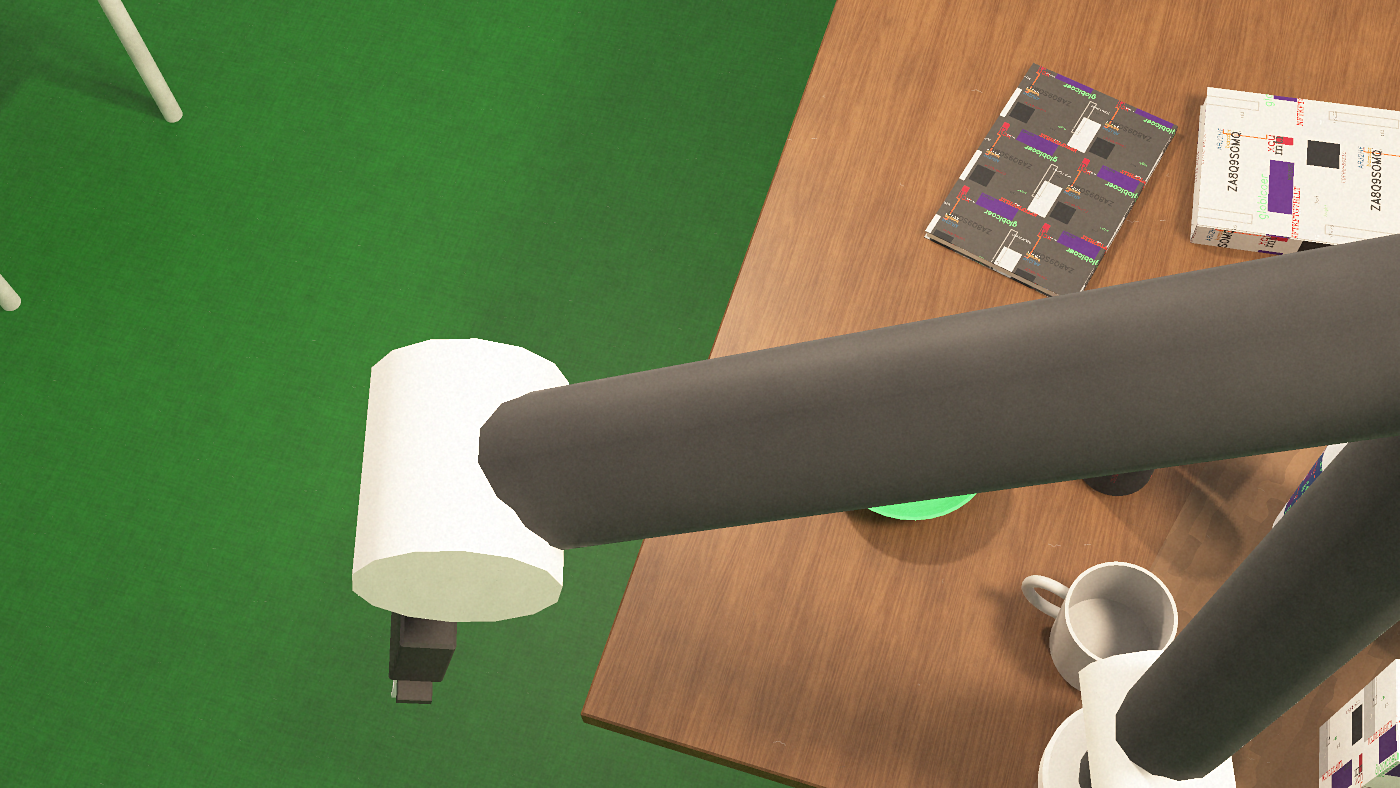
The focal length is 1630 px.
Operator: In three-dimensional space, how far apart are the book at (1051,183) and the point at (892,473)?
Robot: about 0.95 metres
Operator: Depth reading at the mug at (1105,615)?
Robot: about 1.38 metres
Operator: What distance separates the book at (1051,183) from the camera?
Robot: about 1.57 metres
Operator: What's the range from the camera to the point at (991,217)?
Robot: about 1.55 metres
